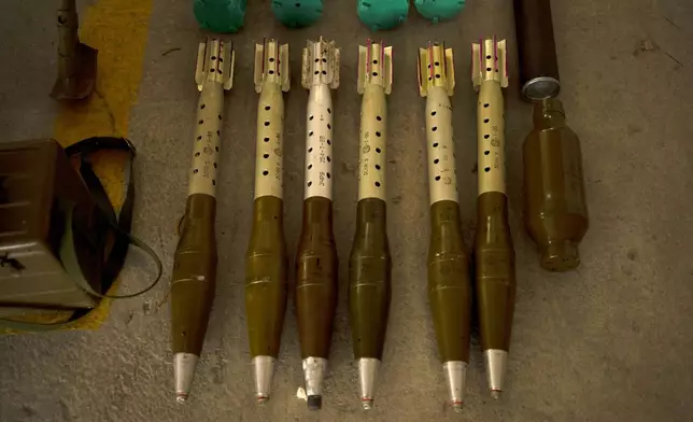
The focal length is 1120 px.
Estimate the actual length of the rocket-propelled grenade round located at (x=319, y=221). Reply in plain English. It's 0.46 m long.
Using depth, how far is the silver tip of projectile located at (x=367, y=380) from the rocket-propelled grenade round located at (x=319, y=221)? Reply in plain English. Roughly 0.21 m in a straight line.
Please estimate the real-world length of the white rocket tube located at (x=320, y=114), taking its longest visible dimension. Reply in plain English. I make the white rocket tube located at (x=320, y=114) about 0.21 m.
Estimate the camera's range to the rocket-propelled grenade round located at (x=319, y=221). Reply in plain English. It's roughly 1.41 m from the lens.
